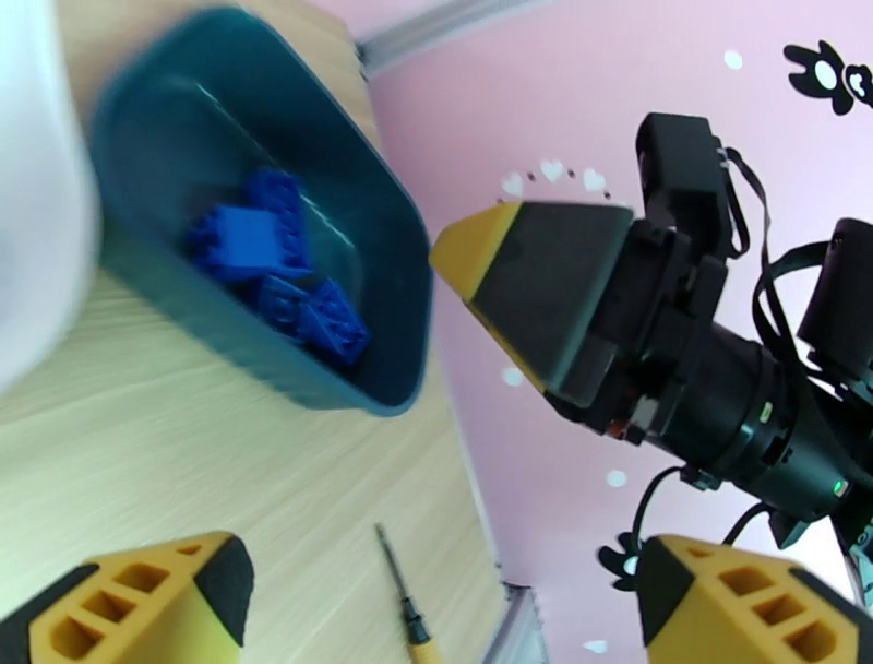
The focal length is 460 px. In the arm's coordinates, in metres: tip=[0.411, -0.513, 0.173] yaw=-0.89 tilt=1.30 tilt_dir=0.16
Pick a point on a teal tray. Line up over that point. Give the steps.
Teal tray: pixel (371, 360)
Spot straight below the gripper: (137, 531)
Offset right in the picture ≈ 0.129 m
Offset up in the picture ≈ 0.137 m
Picture right, in the arm's axes = (cos(yaw), sin(yaw)) = (cos(-0.89), sin(-0.89)) = (0.629, -0.777)
Picture up, in the arm's axes = (-sin(yaw), cos(yaw)) = (0.777, 0.629)
Move = offset right × picture right + offset up × picture up = 0.129 × (0.629, -0.777) + 0.137 × (0.777, 0.629) = (0.188, -0.014) m
Target = tip + move = (0.411, -0.513) + (0.188, -0.014) = (0.599, -0.527) m
Length of the move = √(0.188² + (-0.014)²) = 0.189 m
Already lined up (within 0.02 m)? 0.189 ≥ 0.02, so no
